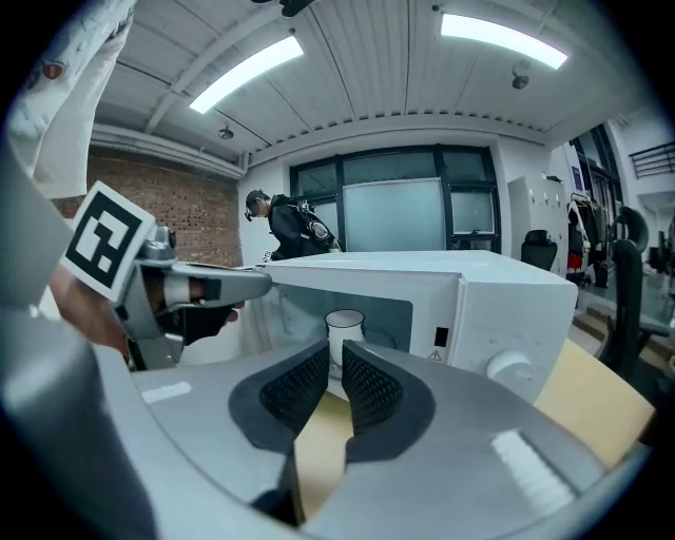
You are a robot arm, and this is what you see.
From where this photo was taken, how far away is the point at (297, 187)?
2.82 m
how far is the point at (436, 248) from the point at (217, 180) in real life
3.97 m
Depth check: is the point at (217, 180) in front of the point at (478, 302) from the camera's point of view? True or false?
false
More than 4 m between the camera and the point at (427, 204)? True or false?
false
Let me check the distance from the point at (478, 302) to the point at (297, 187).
3.25 m
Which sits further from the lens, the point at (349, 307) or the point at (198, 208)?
the point at (198, 208)
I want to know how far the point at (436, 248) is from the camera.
2.21 m
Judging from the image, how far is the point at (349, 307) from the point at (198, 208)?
3.07 m
